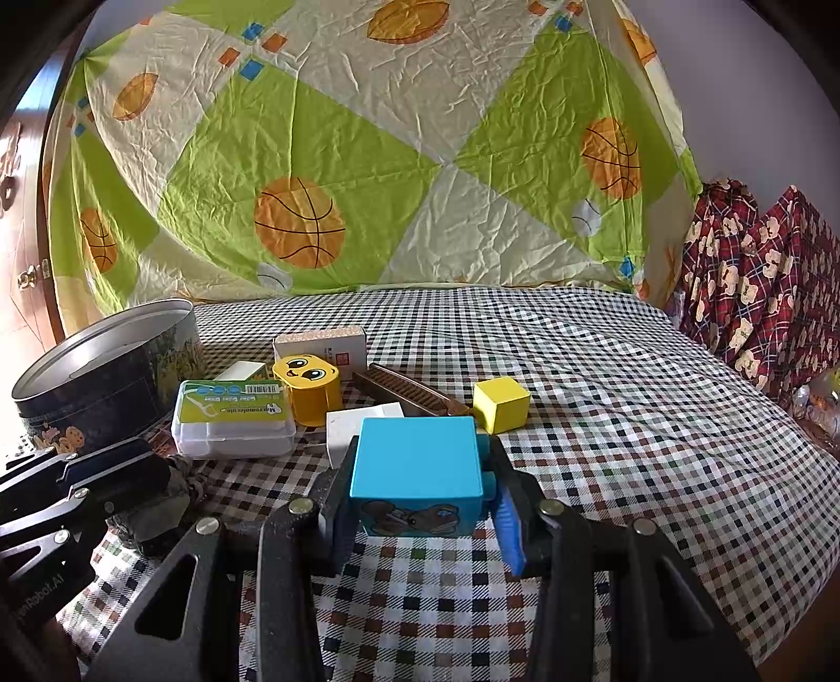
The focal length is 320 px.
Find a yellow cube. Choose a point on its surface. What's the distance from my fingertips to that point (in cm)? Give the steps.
Where the fingertips would meet: pixel (426, 450), depth ≈ 12.9 cm
Yellow cube: pixel (500, 401), depth ≈ 19.5 cm
Ahead = object depth - fingertip depth = 19.5 - 12.9 = 6.6 cm
Right of the fingertips ≈ 4.6 cm
Down from the fingertips ≈ -1.2 cm
Straight-line distance = √(ahead² + right² + down²) = √(6.6² + 4.6² + (-1.2)²) = 8.1 cm
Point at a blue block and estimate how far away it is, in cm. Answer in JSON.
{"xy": [418, 484], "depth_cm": 8.6}
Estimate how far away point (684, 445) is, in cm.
16.8
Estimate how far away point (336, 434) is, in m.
0.17
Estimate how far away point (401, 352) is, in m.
0.32
